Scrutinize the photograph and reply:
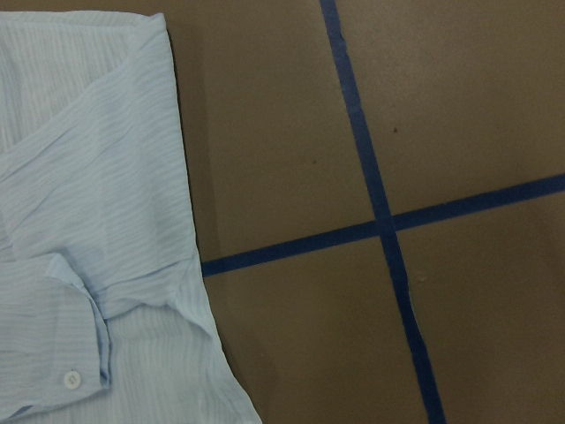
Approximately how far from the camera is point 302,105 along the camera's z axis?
27.3 centimetres

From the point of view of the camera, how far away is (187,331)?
0.889 ft

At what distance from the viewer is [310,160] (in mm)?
269

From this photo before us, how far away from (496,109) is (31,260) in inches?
13.34

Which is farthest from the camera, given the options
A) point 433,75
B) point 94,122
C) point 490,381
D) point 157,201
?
point 94,122

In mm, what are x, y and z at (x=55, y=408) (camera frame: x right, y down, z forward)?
(-164, 142, 292)

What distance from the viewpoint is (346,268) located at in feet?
0.842

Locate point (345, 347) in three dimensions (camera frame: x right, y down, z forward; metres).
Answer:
(0.038, 0.085, 0.252)

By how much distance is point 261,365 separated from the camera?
0.263 meters

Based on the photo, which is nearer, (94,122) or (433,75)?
(433,75)

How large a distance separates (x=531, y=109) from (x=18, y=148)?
366 mm

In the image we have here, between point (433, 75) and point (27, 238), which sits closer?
point (433, 75)

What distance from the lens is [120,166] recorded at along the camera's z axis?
296 millimetres

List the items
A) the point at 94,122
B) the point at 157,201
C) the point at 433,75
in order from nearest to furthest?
the point at 433,75 → the point at 157,201 → the point at 94,122

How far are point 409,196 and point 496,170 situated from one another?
5.2 cm

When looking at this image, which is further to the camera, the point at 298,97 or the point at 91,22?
the point at 91,22

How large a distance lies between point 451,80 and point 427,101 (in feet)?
0.061

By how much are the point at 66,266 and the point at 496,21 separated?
1.093 ft

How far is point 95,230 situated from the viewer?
0.297 metres

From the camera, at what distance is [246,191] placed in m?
0.276

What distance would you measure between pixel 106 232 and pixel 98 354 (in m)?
0.085

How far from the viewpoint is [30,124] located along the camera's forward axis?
32.3 cm

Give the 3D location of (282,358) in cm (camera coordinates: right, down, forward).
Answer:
(0.0, 9.4, 26.0)
